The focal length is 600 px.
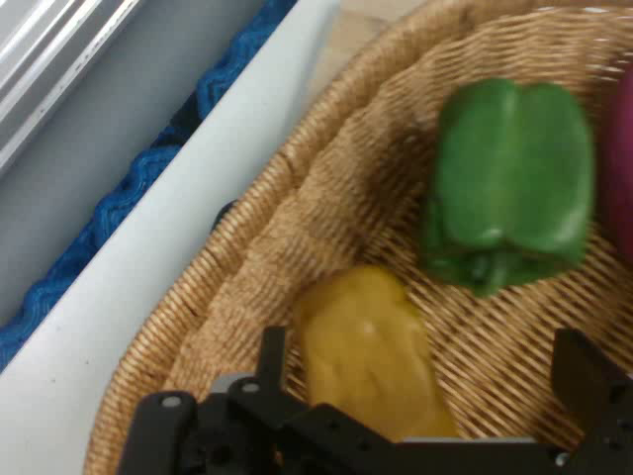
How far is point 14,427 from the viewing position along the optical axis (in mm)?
302

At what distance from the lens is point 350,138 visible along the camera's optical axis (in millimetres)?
257

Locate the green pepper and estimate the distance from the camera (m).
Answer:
[509,183], 0.224 m

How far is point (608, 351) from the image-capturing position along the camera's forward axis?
27.3 centimetres

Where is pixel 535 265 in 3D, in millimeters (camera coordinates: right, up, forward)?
(86, -11, 238)

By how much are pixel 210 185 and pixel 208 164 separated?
0.012m

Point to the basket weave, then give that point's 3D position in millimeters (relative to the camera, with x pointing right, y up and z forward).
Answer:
(296, 218), at (-9, 8, 260)

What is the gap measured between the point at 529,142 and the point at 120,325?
21.5cm

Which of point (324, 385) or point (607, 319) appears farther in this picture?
point (607, 319)

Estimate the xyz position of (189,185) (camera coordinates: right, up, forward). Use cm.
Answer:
(-6.8, 2.8, 32.1)

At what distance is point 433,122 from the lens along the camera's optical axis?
27.8cm

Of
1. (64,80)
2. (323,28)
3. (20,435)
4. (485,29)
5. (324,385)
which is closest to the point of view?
(324,385)

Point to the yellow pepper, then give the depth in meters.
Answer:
(367, 347), 0.228 meters

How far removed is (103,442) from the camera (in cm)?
21.2

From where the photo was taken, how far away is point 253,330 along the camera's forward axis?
271mm

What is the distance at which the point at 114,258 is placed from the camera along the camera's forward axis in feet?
1.037

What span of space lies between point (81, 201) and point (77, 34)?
0.571 ft

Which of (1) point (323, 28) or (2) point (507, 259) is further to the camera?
(1) point (323, 28)

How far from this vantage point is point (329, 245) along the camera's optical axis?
0.280m

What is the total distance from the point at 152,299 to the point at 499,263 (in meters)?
0.175
